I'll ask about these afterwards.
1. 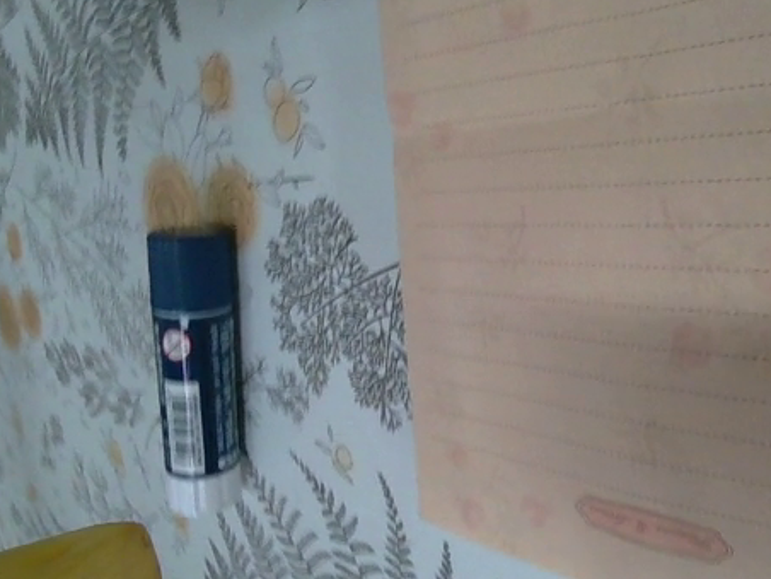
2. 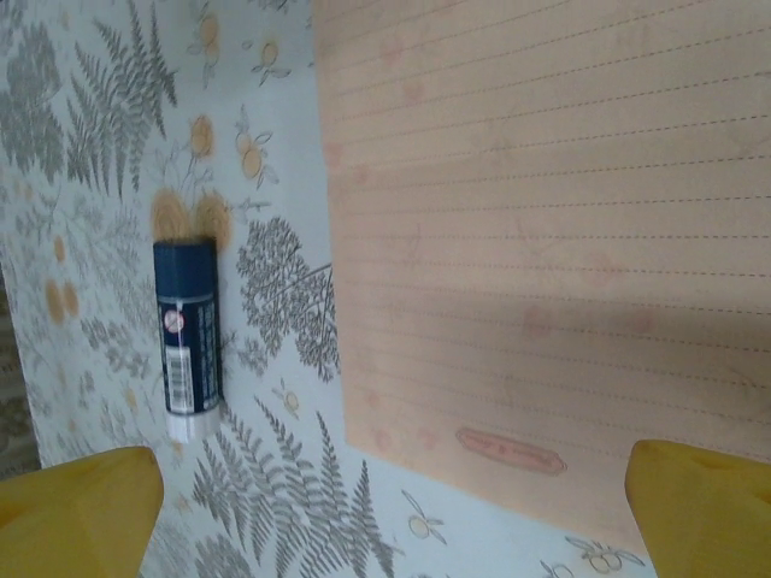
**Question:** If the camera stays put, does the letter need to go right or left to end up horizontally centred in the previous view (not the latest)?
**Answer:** left

